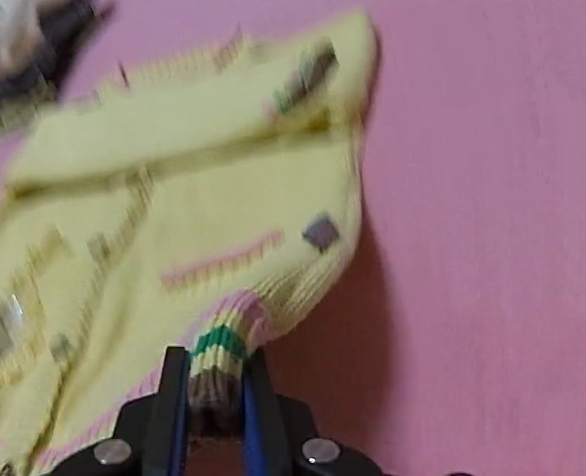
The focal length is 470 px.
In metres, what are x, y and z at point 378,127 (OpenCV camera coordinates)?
(0.052, -0.066, 0.273)

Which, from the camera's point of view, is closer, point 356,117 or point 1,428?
point 1,428

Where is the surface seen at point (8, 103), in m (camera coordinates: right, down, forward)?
(-0.327, -0.161, 0.457)

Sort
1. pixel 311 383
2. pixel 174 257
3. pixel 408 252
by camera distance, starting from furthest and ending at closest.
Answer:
pixel 174 257 → pixel 408 252 → pixel 311 383

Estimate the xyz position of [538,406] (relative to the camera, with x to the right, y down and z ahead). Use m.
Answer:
(0.096, 0.063, 0.153)

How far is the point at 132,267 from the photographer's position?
25.4 centimetres

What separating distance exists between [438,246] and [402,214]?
0.026 meters

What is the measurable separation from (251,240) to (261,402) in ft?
0.503

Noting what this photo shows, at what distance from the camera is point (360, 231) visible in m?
0.230

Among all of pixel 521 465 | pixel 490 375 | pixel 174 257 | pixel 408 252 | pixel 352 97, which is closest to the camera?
pixel 521 465

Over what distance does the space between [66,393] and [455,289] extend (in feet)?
0.629

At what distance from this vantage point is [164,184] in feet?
0.987

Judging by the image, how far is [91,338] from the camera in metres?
0.222

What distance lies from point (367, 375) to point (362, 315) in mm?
28

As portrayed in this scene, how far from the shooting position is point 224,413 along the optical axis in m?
0.104

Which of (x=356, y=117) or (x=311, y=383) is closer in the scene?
(x=311, y=383)

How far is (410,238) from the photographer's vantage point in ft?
0.719

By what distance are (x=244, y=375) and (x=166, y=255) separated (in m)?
0.162

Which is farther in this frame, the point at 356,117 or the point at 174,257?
the point at 356,117

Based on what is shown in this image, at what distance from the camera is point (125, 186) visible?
31.3 cm

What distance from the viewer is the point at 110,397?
0.650 ft

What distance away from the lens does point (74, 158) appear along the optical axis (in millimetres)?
348
